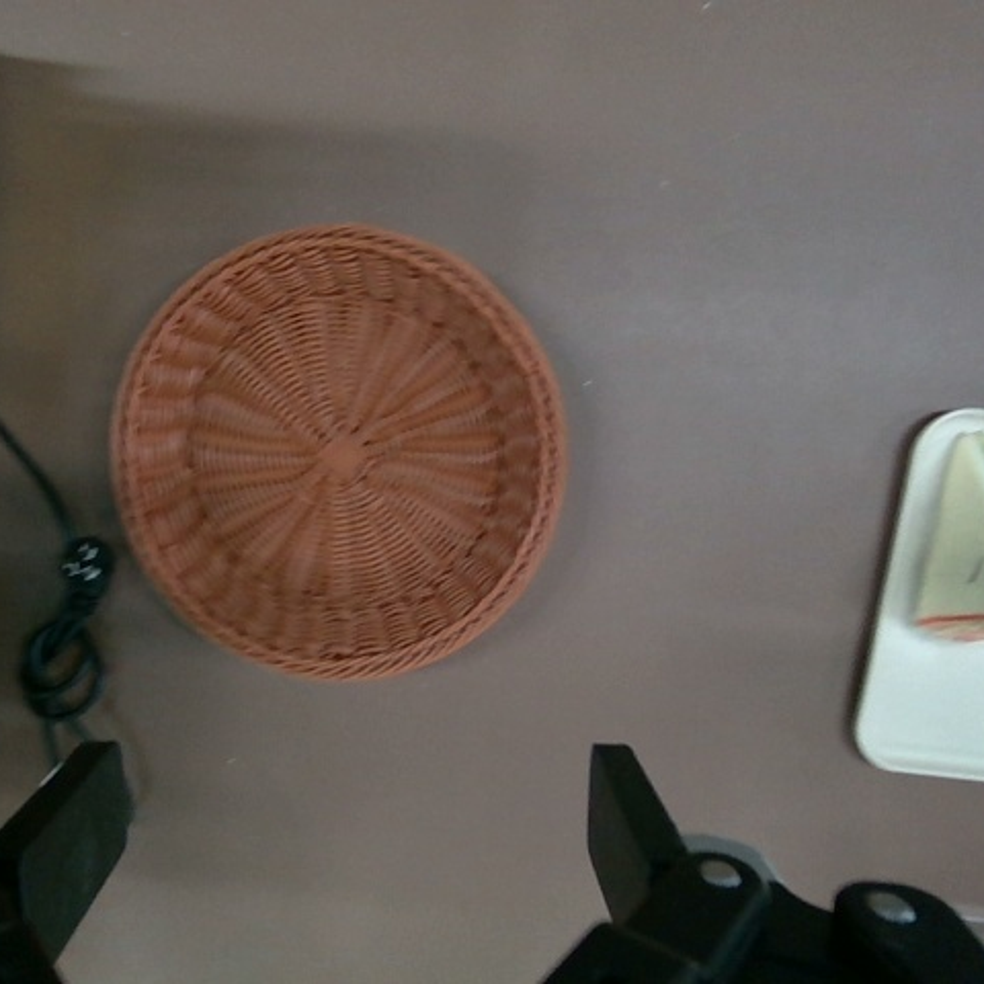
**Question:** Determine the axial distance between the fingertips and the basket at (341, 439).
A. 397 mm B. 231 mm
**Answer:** A. 397 mm

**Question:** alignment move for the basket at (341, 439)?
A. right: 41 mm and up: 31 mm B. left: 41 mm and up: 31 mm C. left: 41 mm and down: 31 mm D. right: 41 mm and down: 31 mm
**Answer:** B. left: 41 mm and up: 31 mm

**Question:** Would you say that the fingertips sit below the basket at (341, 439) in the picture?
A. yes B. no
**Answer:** A. yes

